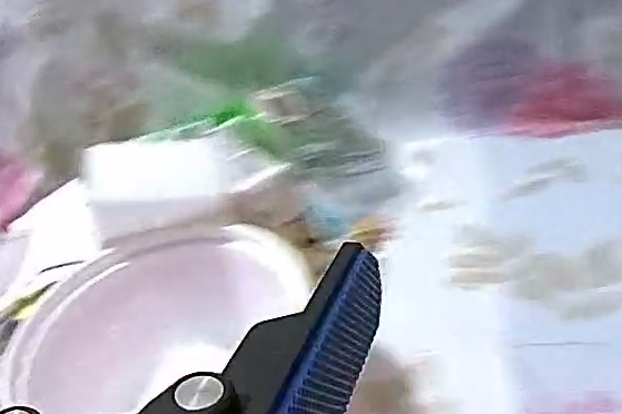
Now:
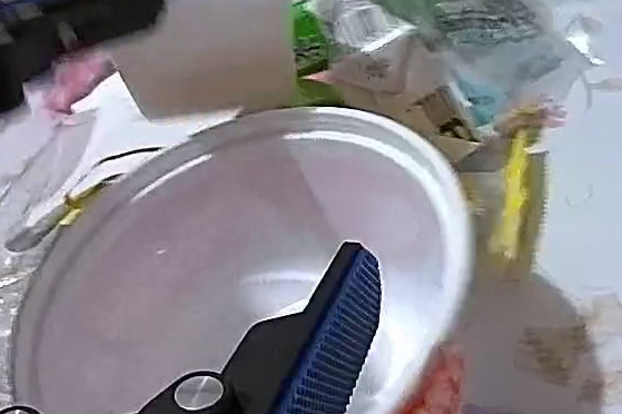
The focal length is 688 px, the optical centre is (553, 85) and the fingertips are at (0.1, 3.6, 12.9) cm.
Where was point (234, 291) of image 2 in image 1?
[153, 370]
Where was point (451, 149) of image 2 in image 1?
[312, 258]
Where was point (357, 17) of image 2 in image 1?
[240, 158]
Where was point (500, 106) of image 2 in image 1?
[350, 225]
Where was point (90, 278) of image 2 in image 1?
[41, 357]
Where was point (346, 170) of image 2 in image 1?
[232, 273]
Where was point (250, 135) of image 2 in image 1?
[158, 245]
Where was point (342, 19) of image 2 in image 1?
[229, 159]
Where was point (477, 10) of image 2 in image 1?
[334, 150]
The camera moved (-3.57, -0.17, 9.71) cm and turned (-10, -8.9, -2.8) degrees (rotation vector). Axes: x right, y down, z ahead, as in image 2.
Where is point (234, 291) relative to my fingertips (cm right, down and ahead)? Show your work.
Same point in image 1: (153, 370)
Lens distortion: too large to triangulate
Depth: about 23.8 cm
Right of the camera: about -12.4 cm
Down from the camera: about 8.0 cm
Offset = (right, down, depth) - fingertips = (-12.4, 8.0, 23.8) - (0.1, 3.6, 12.9) = (-12.5, 4.4, 10.9) cm
Between the fingers? no
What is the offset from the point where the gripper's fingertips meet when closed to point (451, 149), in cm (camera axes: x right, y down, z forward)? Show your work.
Same point in image 1: (312, 258)
Lens distortion: too large to triangulate
Depth: about 29.0 cm
Right of the camera = (x - centre x) * depth / focal length = (451 - 553) * 29.0 / 688 = -4.3 cm
Down from the camera = (y - centre y) * depth / focal length = (149 - 85) * 29.0 / 688 = 2.7 cm
Offset = (right, down, depth) - fingertips = (-4.3, 2.7, 29.0) - (0.1, 3.6, 12.9) = (-4.4, -0.9, 16.1) cm
Between the fingers? no
